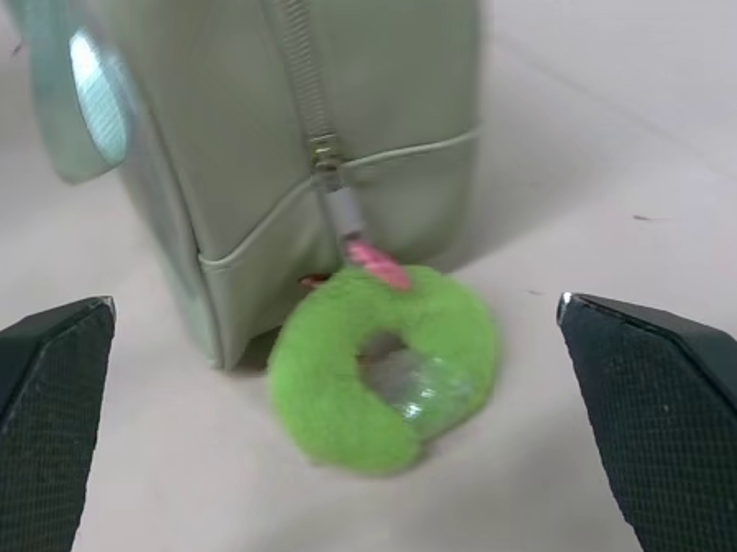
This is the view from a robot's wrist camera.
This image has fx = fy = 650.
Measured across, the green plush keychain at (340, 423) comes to 0.071 m.
